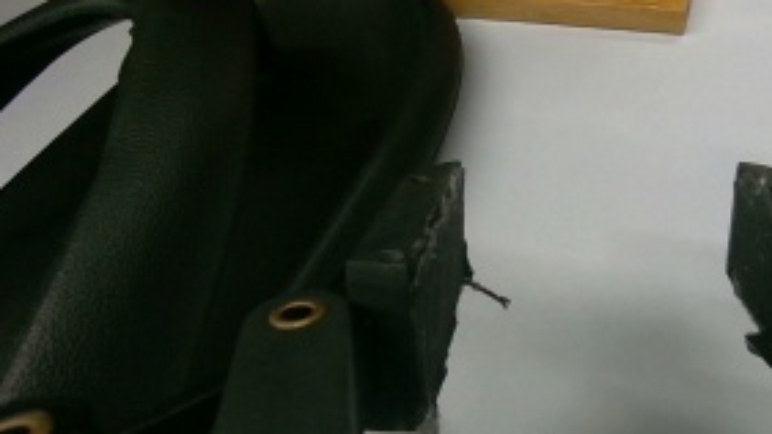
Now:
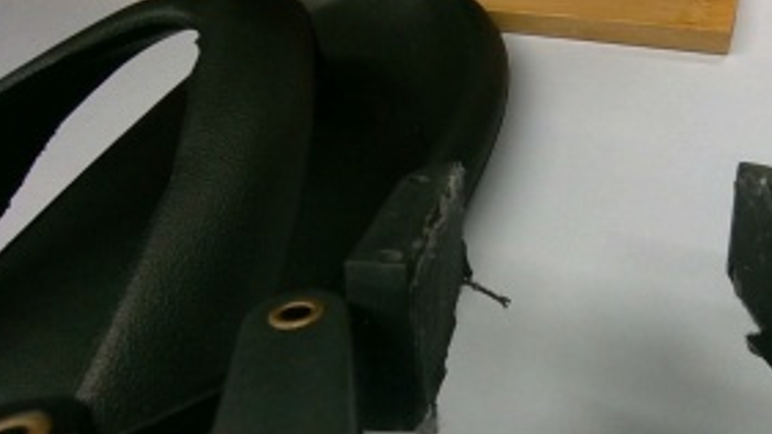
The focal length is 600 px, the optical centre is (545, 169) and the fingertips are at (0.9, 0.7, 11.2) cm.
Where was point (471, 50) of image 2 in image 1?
[425, 37]
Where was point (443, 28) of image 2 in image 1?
[397, 16]
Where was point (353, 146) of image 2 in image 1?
[304, 136]
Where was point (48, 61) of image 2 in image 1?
out of view
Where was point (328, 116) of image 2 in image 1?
[278, 106]
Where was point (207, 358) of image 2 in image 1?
[139, 354]
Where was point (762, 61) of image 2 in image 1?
[718, 40]
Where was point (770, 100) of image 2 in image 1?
[727, 79]
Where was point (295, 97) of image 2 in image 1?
[233, 85]
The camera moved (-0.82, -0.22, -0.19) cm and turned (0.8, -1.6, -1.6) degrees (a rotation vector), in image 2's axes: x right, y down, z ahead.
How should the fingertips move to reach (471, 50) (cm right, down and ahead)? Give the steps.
Same point in image 1: (425, 37)
Lens distortion: small
Corrected for the turn = (425, 37) rotated by (-0.8, 1.6, 1.6) degrees = (446, 43)
Shift in x = 446 − 471 = -25 px
Pixels from centre = 446 − 545 = -99 px
Depth = (focal length × move right − pixels from centre × move ahead) / shift = (600 × (-0.82) − (-99) × (-0.19)) / (-25) = (-492 − 18.81) / (-25) = -510.81 / (-25) = 20.4 cm
Right of the camera = (x − centre x) × depth / focal length = (471 − 545) × 20.4 / 600 = -2.5 cm
Down from the camera = (y − centre y) × depth / focal length = (50 − 169) × 20.4 / 600 = -4.0 cm
From the fingertips = (right, down, depth) − fingertips = (-2.5, -4.0, 20.4) − (0.9, 0.7, 11.2) = (-3.4, -4.7, 9.2) cm
Would the fingertips close on that exact spot? no
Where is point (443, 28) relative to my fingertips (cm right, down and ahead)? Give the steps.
Same point in image 1: (397, 16)
Lens distortion: small
Corrected for the turn = (397, 16) rotated by (-0.8, 1.6, 1.6) degrees = (419, 22)
Shift in x = 419 − 443 = -24 px
Pixels from centre = 419 − 545 = -126 px
Depth = (focal length × move right − pixels from centre × move ahead) / shift = (600 × (-0.82) − (-126) × (-0.19)) / (-24) = (-492 − 23.94) / (-24) = -515.94 / (-24) = 21.5 cm
Right of the camera = (x − centre x) × depth / focal length = (443 − 545) × 21.5 / 600 = -3.7 cm
Down from the camera = (y − centre y) × depth / focal length = (28 − 169) × 21.5 / 600 = -5.1 cm
From the fingertips = (right, down, depth) − fingertips = (-3.7, -5.1, 21.5) − (0.9, 0.7, 11.2) = (-4.6, -5.8, 10.3) cm
Would the fingertips close on that exact spot? no
